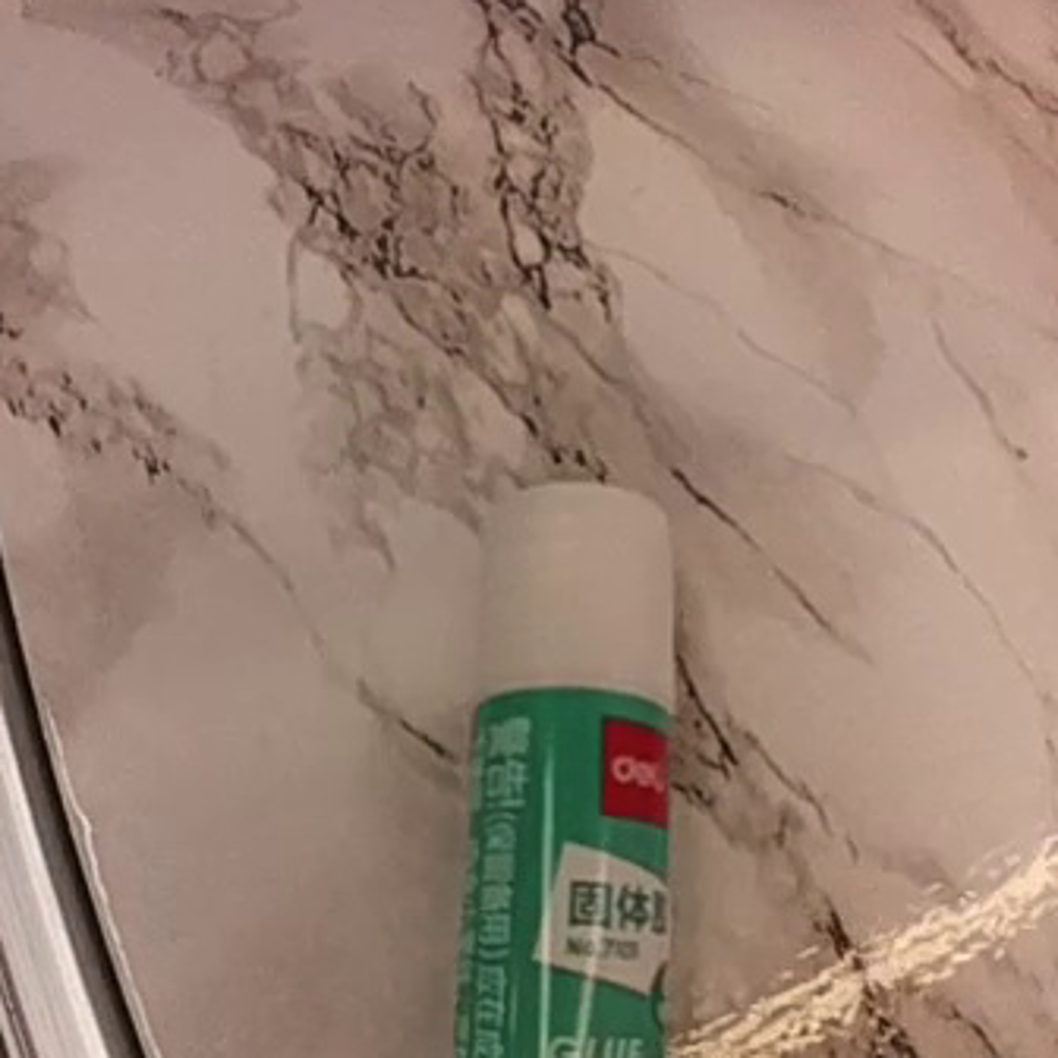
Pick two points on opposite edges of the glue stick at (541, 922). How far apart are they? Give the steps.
Actual size ≈ 1.8 cm
Opposite edges: (463, 919), (667, 929)
Size in pixels = √((667 − 463)² + (929 − 919)²) = 204 px
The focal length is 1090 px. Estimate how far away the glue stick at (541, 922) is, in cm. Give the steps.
Depth = focal length × actual size ÷ size in pixels = 1090 × 1.8 ÷ 204 = 9.6 cm
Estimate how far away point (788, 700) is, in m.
0.118
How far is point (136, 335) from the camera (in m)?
0.133
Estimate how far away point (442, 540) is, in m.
0.123
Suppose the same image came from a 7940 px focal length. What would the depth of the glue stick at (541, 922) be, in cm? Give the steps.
Depth = focal length × actual size ÷ size in pixels = 7940 × 1.8 ÷ 204 = 70.1 cm
